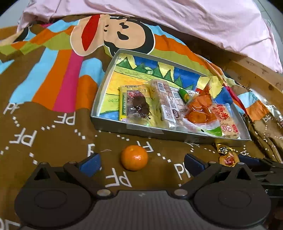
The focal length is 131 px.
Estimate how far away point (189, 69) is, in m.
0.370
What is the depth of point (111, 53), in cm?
32.8
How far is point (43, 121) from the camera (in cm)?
14.0
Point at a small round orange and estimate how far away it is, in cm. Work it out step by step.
Position in the image: (134, 157)
Opposite edges: (120, 158), (148, 158)
Apparent span = 148 - 120 = 28 px
Actual span ≈ 3.4 cm
Distance = focal length × actual span / apparent span = 131 × 3.4 / 28 = 15.9 cm
